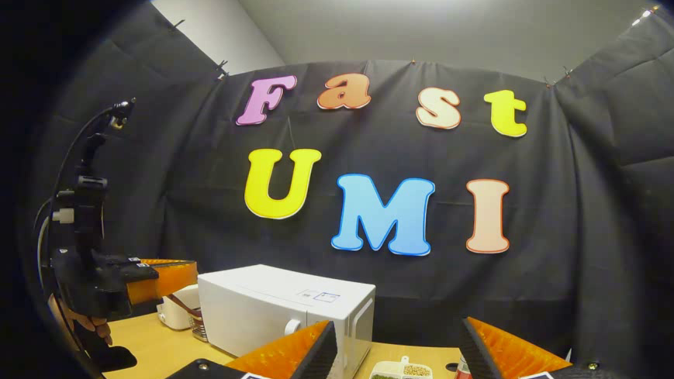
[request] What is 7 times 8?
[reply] Seven times eight is 56.
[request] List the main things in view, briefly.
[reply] Colourful letters, black cloth, white microwave, table, orange gripper fingers, robot arm or gripper at left, small food container
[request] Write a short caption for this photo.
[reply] Colourful letters hang on a black backdrop above a table, seen from between a gripper's orange fingers.
[request] Which is the more faraway one, the point at column 361, row 49 or the point at column 381, row 260?
[reply] the point at column 361, row 49
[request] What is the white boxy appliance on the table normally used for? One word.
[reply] Heating
